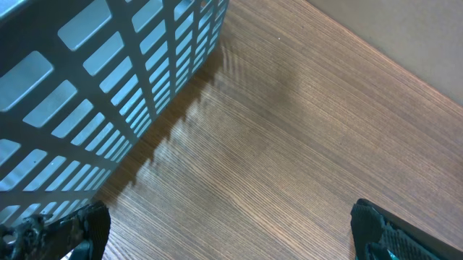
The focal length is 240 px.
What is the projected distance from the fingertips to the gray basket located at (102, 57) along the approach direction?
approx. 0.058 m
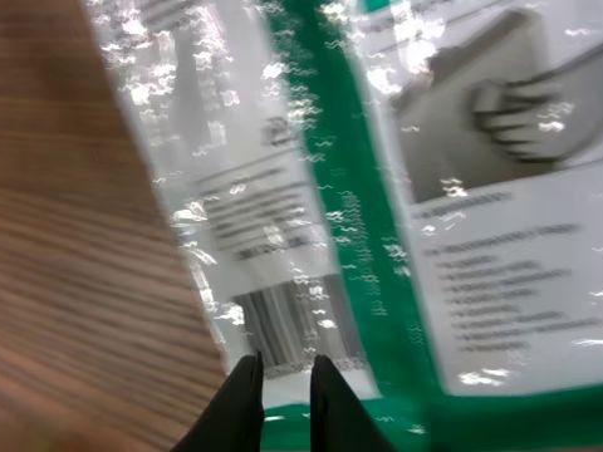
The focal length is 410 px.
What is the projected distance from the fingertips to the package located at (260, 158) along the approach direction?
approx. 0.053 m
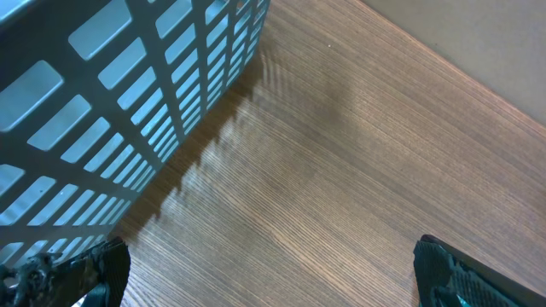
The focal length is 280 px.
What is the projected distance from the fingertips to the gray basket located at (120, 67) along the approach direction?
approx. 0.059 m
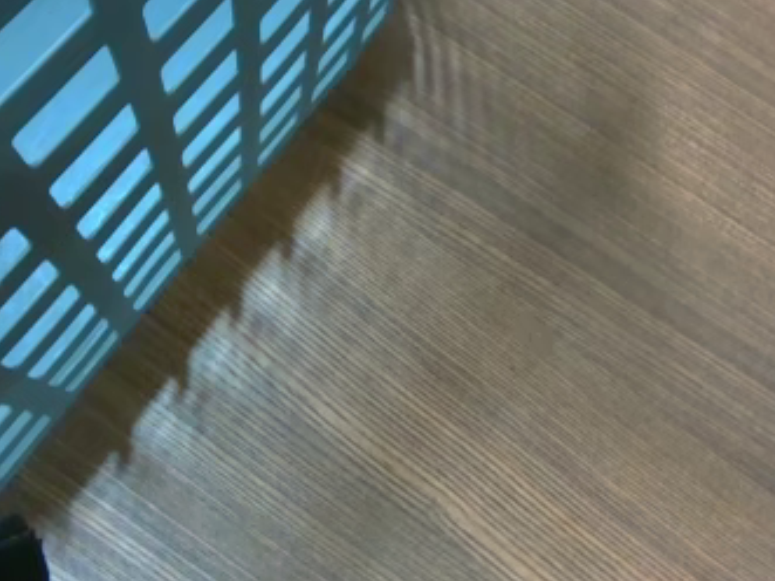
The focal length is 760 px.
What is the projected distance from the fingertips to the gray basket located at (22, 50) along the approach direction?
approx. 0.059 m
